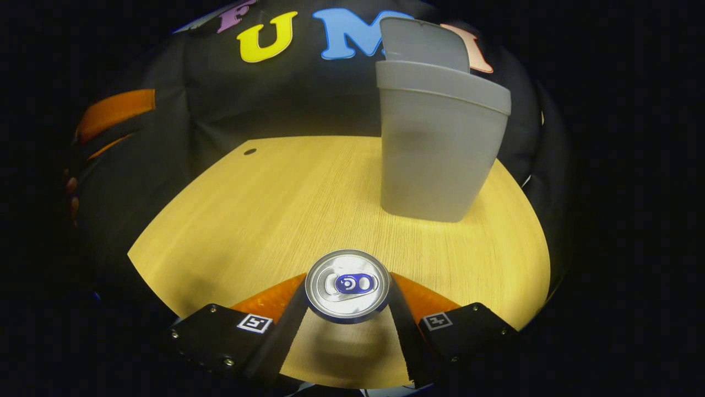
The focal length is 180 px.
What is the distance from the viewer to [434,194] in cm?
26.0

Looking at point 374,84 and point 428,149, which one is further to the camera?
point 374,84

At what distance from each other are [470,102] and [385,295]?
0.810 ft

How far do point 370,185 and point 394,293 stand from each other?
11.50 inches

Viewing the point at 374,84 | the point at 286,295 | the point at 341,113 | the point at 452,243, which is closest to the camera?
the point at 286,295

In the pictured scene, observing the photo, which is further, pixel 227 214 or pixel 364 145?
pixel 364 145

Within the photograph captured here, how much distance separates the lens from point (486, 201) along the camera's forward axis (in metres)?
0.329

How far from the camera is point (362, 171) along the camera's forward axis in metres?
0.423

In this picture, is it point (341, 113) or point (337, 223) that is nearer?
point (337, 223)

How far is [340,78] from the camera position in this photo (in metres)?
0.443

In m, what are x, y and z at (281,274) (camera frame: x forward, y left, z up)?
(0.232, 0.102, -0.124)

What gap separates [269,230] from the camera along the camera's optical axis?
29.8 cm

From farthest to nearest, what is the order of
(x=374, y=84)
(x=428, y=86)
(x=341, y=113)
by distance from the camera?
(x=341, y=113), (x=374, y=84), (x=428, y=86)

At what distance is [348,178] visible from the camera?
404 mm

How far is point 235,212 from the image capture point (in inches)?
13.21

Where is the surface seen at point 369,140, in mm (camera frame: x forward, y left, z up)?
(572, -72, 247)

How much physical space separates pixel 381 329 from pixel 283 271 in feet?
0.564

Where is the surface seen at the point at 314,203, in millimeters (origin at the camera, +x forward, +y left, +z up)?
(348, 70, -1)

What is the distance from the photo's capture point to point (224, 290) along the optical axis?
7.83 inches

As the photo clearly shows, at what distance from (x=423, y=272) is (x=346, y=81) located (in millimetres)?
632

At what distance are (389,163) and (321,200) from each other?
6.55 inches

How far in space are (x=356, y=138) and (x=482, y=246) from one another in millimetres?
538

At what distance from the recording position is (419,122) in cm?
18.4
